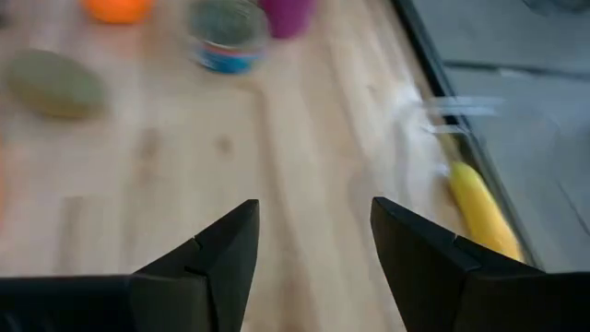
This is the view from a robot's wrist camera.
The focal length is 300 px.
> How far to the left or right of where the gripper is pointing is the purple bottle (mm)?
left 16 mm
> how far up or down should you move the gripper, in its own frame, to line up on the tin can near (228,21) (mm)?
up 84 mm
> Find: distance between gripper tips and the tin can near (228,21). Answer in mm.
around 270 mm
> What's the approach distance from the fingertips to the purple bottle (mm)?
around 285 mm
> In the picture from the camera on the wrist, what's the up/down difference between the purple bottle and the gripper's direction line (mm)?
up 95 mm
